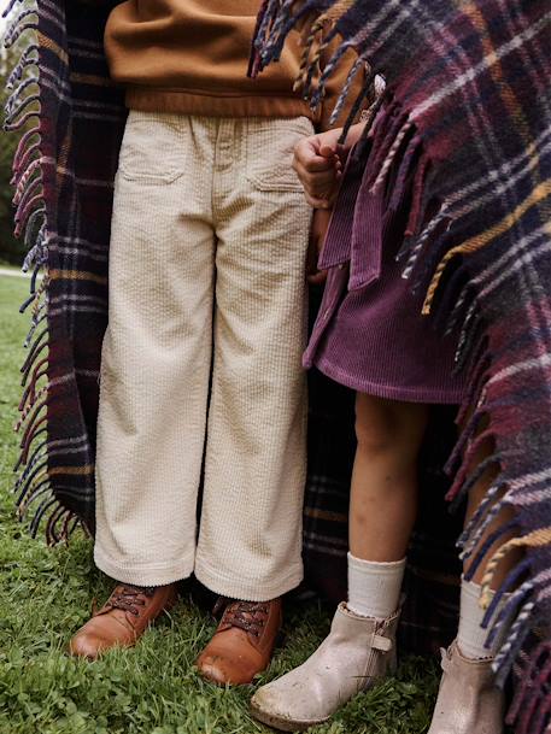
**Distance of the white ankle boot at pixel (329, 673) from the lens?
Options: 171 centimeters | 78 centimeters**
171 centimeters

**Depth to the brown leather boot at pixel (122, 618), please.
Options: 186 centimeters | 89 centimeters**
186 centimeters

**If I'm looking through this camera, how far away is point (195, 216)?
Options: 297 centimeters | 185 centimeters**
185 centimeters

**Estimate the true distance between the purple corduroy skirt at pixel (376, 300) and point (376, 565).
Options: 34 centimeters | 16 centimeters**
34 centimeters

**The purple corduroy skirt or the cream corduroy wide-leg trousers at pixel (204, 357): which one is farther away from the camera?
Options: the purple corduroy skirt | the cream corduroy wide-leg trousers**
the cream corduroy wide-leg trousers

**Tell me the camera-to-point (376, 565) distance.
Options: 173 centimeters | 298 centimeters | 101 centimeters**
173 centimeters

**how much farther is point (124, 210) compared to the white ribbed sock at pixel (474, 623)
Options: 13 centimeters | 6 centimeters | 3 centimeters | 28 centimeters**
28 centimeters

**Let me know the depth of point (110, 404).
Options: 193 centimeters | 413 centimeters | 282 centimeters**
193 centimeters

